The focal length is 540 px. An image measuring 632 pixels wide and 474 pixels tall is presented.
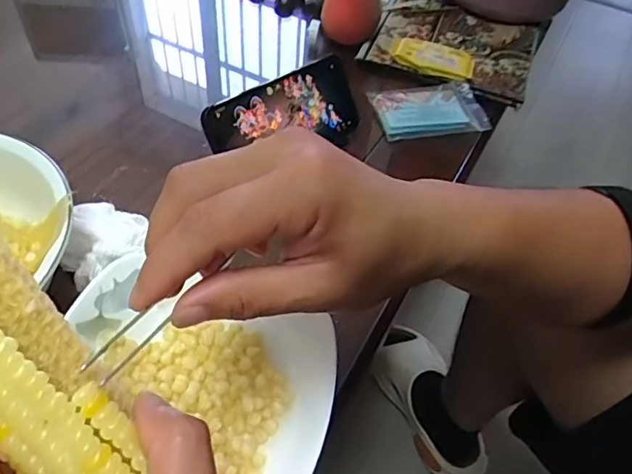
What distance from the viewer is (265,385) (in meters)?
0.362

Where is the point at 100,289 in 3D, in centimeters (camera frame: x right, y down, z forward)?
(-14.6, 3.6, 36.2)

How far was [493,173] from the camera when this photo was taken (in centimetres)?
141.9

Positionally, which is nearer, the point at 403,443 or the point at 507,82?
the point at 507,82

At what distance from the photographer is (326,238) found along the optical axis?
21.7 centimetres

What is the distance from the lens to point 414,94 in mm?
602

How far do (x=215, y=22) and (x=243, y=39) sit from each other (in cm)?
17.1

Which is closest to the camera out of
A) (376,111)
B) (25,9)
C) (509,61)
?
(376,111)

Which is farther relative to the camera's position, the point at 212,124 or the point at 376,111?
the point at 376,111

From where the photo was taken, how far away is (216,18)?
264.0 centimetres

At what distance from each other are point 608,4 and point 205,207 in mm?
1940

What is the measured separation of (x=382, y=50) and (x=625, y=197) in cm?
38.6

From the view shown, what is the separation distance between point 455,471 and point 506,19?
65.3 centimetres

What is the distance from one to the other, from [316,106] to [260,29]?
6.764 feet

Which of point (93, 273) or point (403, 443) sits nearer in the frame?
point (93, 273)

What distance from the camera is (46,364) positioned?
0.628 ft

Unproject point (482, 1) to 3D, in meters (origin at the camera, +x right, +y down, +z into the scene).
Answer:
(0.222, -0.314, 0.720)

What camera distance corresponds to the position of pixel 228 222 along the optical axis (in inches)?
8.00

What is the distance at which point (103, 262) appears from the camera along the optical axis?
15.91 inches

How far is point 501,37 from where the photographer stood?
2.292ft

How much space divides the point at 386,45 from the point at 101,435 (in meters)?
0.583

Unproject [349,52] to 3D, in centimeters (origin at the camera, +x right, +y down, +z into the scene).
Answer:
(4.3, -24.1, 70.2)

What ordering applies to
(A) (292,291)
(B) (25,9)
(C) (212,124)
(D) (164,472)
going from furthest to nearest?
(B) (25,9)
(C) (212,124)
(A) (292,291)
(D) (164,472)
